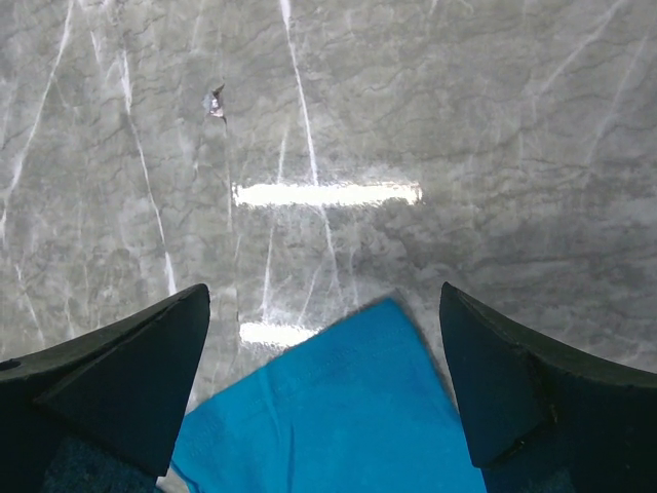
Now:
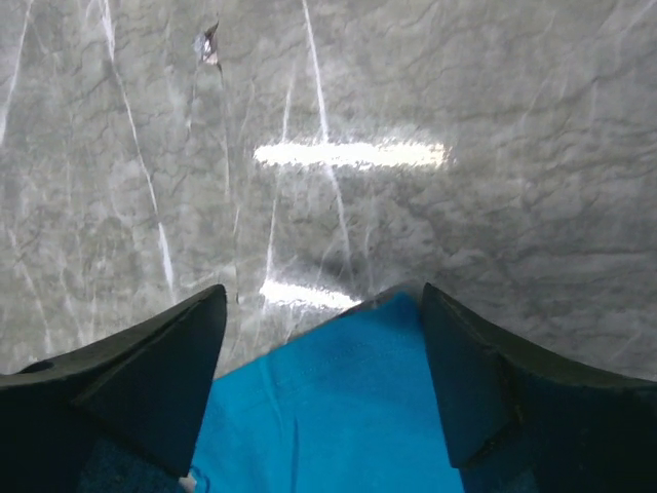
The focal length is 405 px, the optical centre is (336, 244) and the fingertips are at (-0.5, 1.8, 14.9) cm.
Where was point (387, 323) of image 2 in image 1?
[373, 329]
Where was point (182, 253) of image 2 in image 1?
[186, 278]
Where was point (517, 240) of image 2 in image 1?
[472, 254]
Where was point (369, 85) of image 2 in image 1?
[350, 134]
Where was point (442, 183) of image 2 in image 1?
[411, 210]
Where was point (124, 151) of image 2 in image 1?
[135, 190]
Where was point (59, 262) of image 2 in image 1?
[65, 292]
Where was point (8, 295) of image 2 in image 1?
[9, 327]
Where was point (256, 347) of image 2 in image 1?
[254, 361]
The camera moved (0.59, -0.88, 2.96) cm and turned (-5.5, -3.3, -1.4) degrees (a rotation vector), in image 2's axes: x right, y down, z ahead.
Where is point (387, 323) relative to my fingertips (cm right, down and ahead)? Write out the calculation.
In image 1: (373, 329)
Lens distortion: small
Corrected for the turn = (373, 329) rotated by (5.5, 3.3, 1.4) degrees = (394, 291)
Shift in y = 291 − 323 = -32 px
Pixels from centre = 291 − 244 = 47 px
Depth = (focal length × move down − pixels from centre × move ahead) / shift = (405 × (-0.88) − 47 × 2.96) / (-32) = (-356.4 − 139.12) / (-32) = -495.52 / (-32) = 15.5 cm
Right of the camera = (x − centre x) × depth / focal length = (387 − 336) × 15.5 / 405 = 2.0 cm
Down from the camera = (y − centre y) × depth / focal length = (323 − 244) × 15.5 / 405 = 3.0 cm
Offset = (right, down, depth) − fingertips = (2.0, 3.0, 15.5) − (-0.5, 1.8, 14.9) = (2.5, 1.2, 0.6) cm
Would closing now pinch that exact spot? maybe
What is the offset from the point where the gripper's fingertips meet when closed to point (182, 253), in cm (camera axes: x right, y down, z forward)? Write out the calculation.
In image 1: (186, 278)
Lens distortion: small
Corrected for the turn = (186, 278) rotated by (5.5, 3.3, 1.4) degrees = (212, 235)
Shift in x = 212 − 182 = 30 px
Pixels from centre = 212 − 336 = -124 px
Depth = (focal length × move right − pixels from centre × move ahead) / shift = (405 × 0.59 − (-124) × 2.96) / 30 = (238.95 − (-367.04)) / 30 = 605.99 / 30 = 20.2 cm
Right of the camera = (x − centre x) × depth / focal length = (182 − 336) × 20.2 / 405 = -7.7 cm
Down from the camera = (y − centre y) × depth / focal length = (253 − 244) × 20.2 / 405 = 0.4 cm
Offset = (right, down, depth) − fingertips = (-7.7, 0.4, 20.2) − (-0.5, 1.8, 14.9) = (-7.2, -1.4, 5.3) cm
Would closing now pinch that exact spot? no
